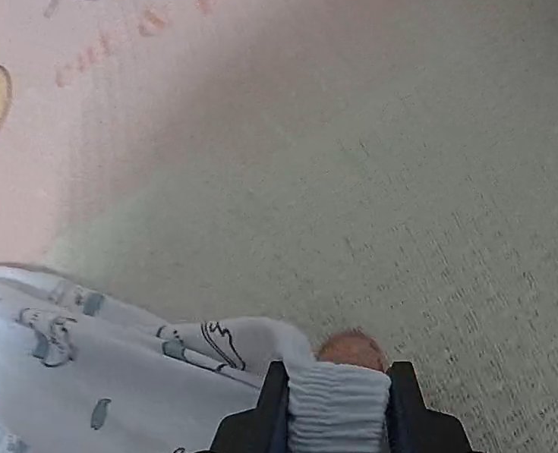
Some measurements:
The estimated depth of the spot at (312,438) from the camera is ten centimetres.
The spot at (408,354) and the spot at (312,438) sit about five centimetres from each other.
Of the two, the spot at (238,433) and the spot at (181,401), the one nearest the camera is the spot at (238,433).
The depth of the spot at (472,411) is twelve centimetres.
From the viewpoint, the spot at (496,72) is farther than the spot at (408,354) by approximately three centimetres.
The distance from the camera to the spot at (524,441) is eleven centimetres.
